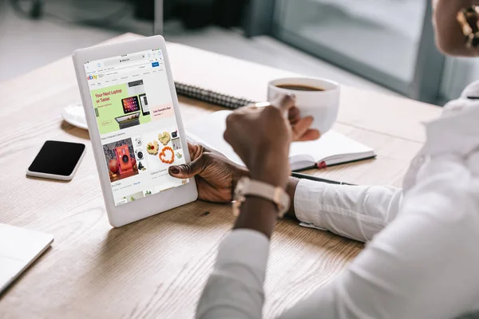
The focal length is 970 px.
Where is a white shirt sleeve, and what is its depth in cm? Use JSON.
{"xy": [347, 207], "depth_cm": 115.0}
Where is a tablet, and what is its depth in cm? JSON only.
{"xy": [133, 127], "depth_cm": 112.5}
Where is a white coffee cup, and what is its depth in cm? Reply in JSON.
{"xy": [311, 99], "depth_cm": 105.9}
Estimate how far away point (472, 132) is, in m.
0.954
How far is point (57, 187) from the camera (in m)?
1.196
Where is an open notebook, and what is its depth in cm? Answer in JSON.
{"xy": [298, 152], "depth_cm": 128.7}
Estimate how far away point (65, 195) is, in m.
1.177
